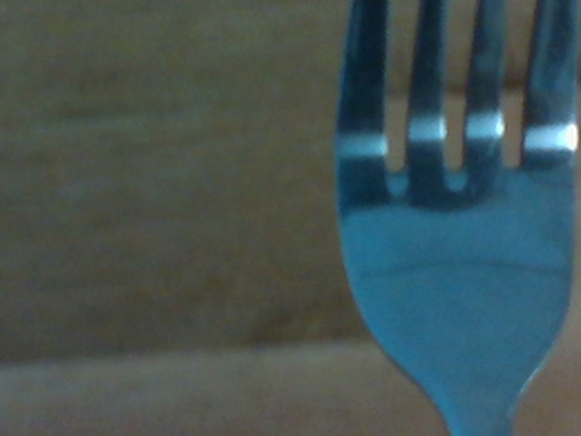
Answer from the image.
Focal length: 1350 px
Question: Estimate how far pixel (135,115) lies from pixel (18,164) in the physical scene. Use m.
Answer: roughly 0.024 metres

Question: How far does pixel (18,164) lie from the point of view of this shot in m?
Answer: Looks like 0.256 metres.

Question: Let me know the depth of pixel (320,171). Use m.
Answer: Looks like 0.261 metres.

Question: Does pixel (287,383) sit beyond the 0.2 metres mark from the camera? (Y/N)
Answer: Y

